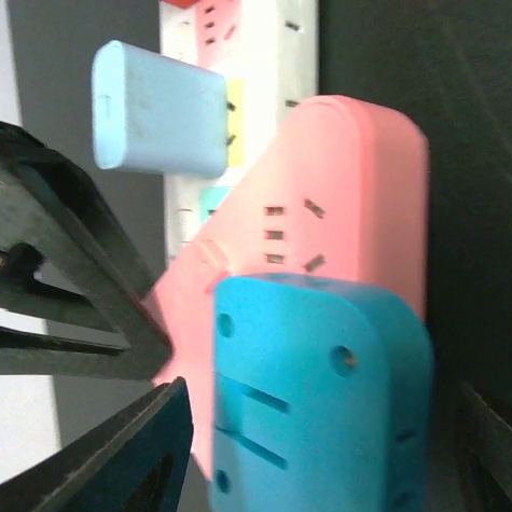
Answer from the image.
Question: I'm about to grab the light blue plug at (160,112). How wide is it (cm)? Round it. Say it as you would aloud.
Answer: Five centimetres.

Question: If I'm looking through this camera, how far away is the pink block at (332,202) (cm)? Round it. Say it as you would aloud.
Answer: Ten centimetres.

